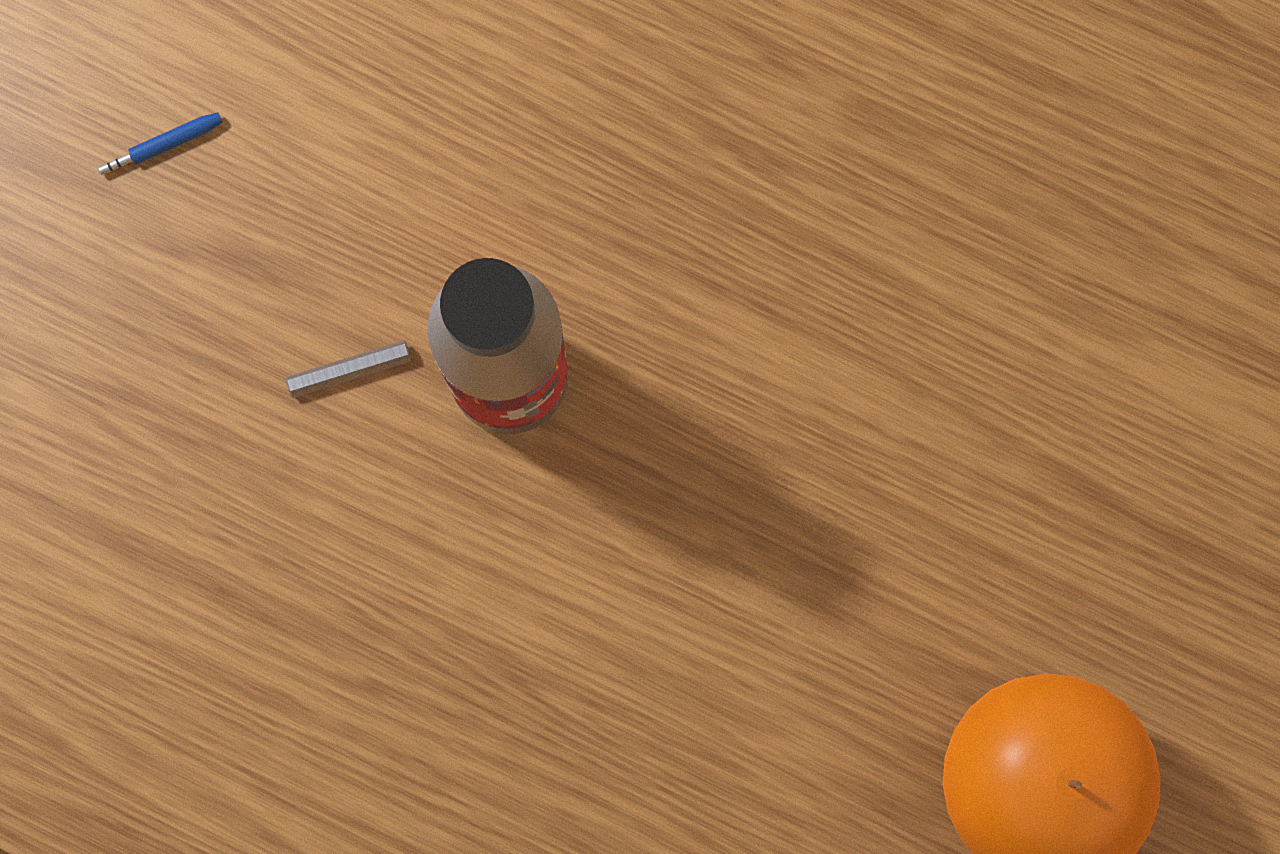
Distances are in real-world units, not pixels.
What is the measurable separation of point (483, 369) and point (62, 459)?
0.203 meters

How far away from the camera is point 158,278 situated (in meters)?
0.816

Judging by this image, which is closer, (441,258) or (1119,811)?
(1119,811)

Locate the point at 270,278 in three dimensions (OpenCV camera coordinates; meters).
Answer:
(-0.143, -0.058, 0.816)

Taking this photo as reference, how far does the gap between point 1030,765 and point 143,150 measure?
0.407 metres

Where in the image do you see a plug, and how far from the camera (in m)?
[165, 142], 0.817 m

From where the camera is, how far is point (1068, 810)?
722mm

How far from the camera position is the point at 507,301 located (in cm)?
67.4

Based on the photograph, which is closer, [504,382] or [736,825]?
[504,382]

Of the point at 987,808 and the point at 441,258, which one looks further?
the point at 441,258

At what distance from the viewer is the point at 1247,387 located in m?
0.814

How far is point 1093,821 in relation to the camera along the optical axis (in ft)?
2.370

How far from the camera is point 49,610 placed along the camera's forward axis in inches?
31.39

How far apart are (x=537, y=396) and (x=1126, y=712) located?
0.775 feet

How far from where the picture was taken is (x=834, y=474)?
80.8cm

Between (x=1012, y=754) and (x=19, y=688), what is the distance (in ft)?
1.210

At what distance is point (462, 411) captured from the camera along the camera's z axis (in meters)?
0.807

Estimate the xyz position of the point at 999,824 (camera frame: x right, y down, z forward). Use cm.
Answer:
(12.5, 13.8, 72.9)
